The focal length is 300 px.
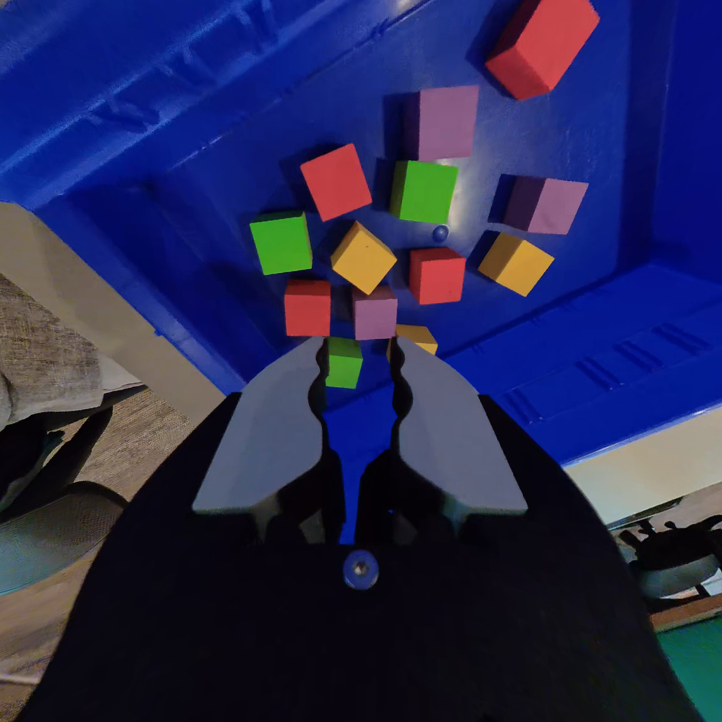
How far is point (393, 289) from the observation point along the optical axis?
0.197 meters

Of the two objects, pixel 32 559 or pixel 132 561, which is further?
pixel 32 559

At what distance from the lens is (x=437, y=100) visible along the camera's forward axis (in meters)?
0.126

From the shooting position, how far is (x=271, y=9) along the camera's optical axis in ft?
0.257

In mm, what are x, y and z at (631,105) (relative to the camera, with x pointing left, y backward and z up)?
(-143, -160, 134)

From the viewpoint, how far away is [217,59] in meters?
0.087

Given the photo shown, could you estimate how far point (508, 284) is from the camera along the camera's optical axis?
0.178m

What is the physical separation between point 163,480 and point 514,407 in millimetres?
182

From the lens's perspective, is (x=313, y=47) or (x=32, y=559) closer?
(x=313, y=47)

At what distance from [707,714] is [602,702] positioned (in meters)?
1.724

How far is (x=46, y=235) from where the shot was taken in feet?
0.512

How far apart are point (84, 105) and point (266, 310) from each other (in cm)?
12.2

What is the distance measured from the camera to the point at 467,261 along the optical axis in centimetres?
19.4

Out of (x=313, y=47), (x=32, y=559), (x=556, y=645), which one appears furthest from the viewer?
(x=32, y=559)

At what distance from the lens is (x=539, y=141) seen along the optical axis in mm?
162

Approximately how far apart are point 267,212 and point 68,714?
6.94 inches

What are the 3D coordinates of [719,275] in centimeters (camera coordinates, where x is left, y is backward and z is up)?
(-21.0, -17.8, 5.0)

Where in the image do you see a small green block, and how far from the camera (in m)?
(343, 363), 0.192 m
